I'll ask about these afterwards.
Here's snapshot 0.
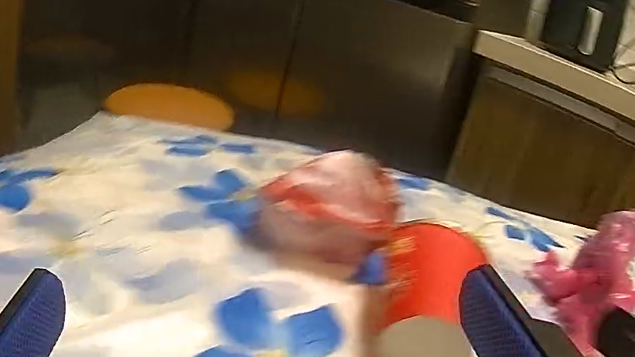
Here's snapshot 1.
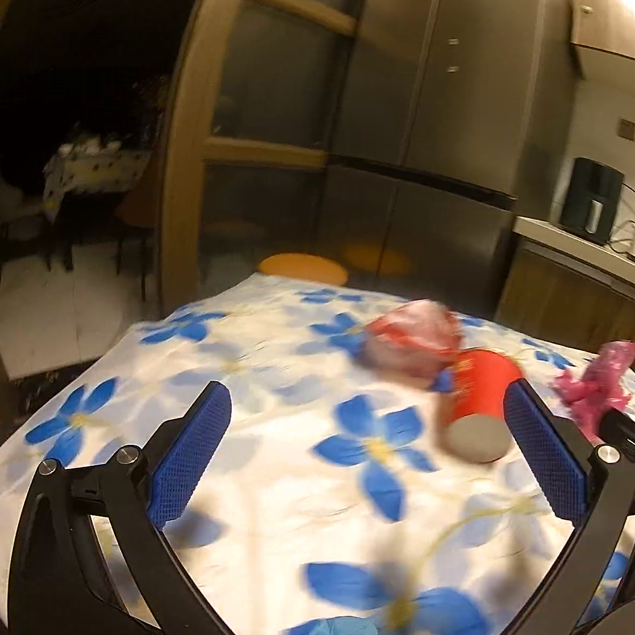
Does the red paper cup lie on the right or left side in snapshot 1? Right
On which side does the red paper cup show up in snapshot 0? Right
